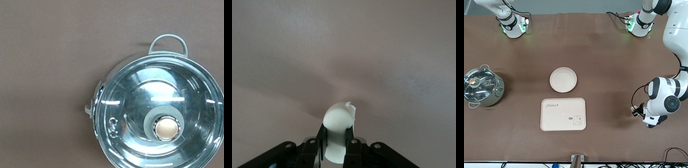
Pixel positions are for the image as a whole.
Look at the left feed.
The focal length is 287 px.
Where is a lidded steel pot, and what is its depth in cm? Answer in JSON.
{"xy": [160, 120], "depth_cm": 47.0}
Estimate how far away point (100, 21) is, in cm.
60.8
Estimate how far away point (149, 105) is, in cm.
61.2
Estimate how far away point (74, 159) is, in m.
0.65
